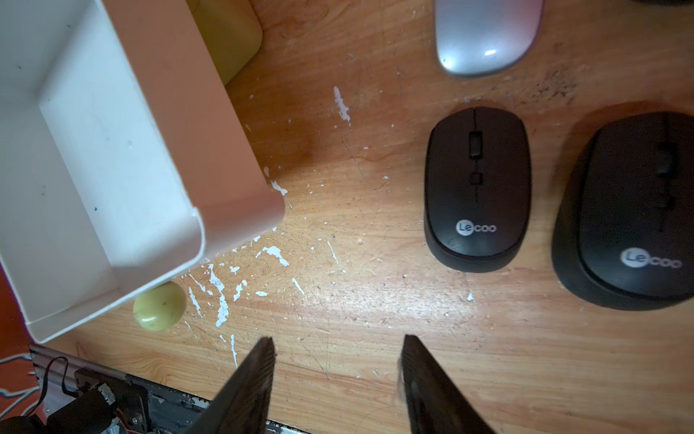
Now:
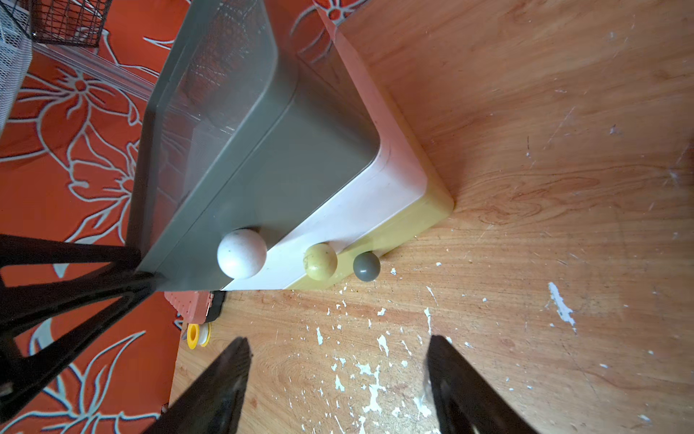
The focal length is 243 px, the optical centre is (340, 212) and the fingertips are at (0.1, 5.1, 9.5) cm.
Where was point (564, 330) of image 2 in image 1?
[343, 128]
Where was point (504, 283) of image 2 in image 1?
[302, 99]
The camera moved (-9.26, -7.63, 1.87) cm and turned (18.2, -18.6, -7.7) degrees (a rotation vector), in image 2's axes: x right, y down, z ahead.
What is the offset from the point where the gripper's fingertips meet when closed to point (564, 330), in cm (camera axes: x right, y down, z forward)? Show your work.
In image 1: (343, 128)
Lens distortion: small
Without the rotation = (343, 128) rotated by (-18.2, 18.6, 7.7) degrees = (429, 213)
Disparity in x = 429 − 564 = -135 px
Pixels from centre = 429 − 340 = 89 px
Depth = (focal length × move right − pixels from centre × move ahead) ÷ disparity = (243 × (-9.26) − 89 × 1.87) ÷ (-135) = (-2250.18 − 166.43) ÷ (-135) = -2416.61 ÷ (-135) = 17.9 cm
Right of the camera ≈ 16.5 cm
Down from the camera ≈ 8.1 cm
Offset = (right, down, depth) − fingertips = (16.5, 8.1, 17.9) − (0.1, 5.1, 9.5) = (16.4, 3.0, 8.4) cm
Between the fingers? no
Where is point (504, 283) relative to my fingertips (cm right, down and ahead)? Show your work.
In image 1: (302, 99)
Lens distortion: small
Without the rotation = (302, 99) rotated by (-18.2, 18.6, 7.7) degrees = (391, 184)
Disparity in x = 391 − 504 = -113 px
Pixels from centre = 391 − 340 = 51 px
Depth = (focal length × move right − pixels from centre × move ahead) ÷ disparity = (243 × (-9.26) − 51 × 1.87) ÷ (-113) = (-2250.18 − 95.37) ÷ (-113) = -2345.55 ÷ (-113) = 20.8 cm
Right of the camera ≈ 14.0 cm
Down from the camera ≈ 5.7 cm
Offset = (right, down, depth) − fingertips = (14.0, 5.7, 20.8) − (0.1, 5.1, 9.5) = (13.9, 0.6, 11.3) cm
Between the fingers? no
